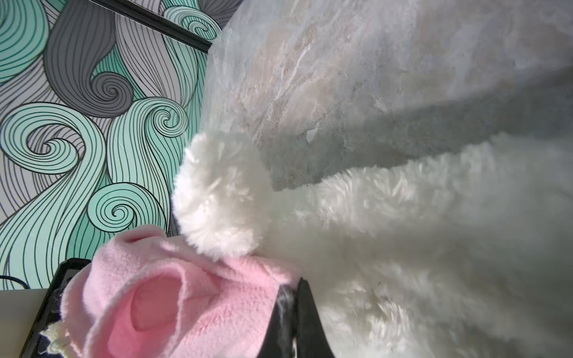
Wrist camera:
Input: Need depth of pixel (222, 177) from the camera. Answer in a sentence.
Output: The estimated depth of pixel (222, 177) from the camera is 8.0 centimeters.
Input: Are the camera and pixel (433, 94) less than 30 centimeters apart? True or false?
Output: True.
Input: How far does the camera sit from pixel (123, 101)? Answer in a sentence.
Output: The distance from the camera to pixel (123, 101) comes out to 59.3 centimeters.
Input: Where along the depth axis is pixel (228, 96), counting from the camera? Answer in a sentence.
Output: The camera depth at pixel (228, 96) is 47.7 centimeters.
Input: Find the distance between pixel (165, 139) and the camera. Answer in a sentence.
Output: As far as I can tell, pixel (165, 139) is 66.2 centimeters from the camera.
